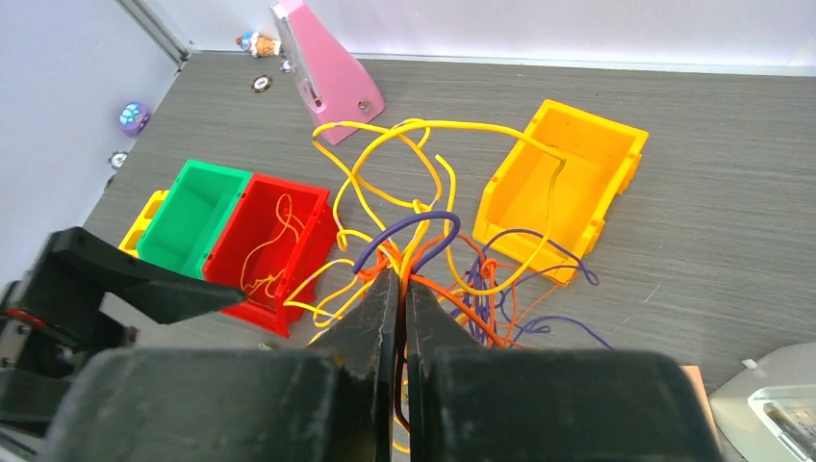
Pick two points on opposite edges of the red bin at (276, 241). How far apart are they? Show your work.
Physical span ≈ 18.1 cm
Edges: (240, 318), (299, 184)
Apparent span = √((299 - 240)² + (318 - 184)²) = 146 px
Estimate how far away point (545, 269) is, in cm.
44.7
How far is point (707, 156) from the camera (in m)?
0.49
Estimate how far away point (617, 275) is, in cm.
46.1
